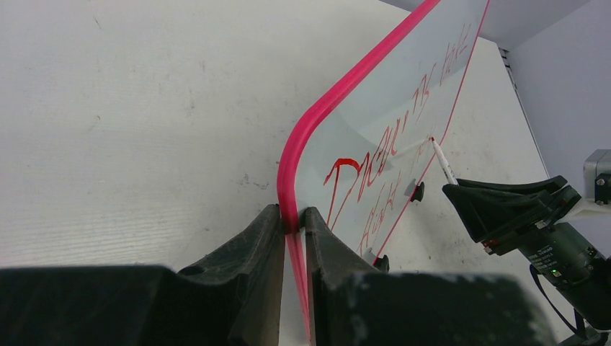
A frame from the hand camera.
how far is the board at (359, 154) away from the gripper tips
5.7 cm
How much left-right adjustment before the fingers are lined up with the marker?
20.3 cm right
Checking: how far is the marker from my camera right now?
41.7 cm
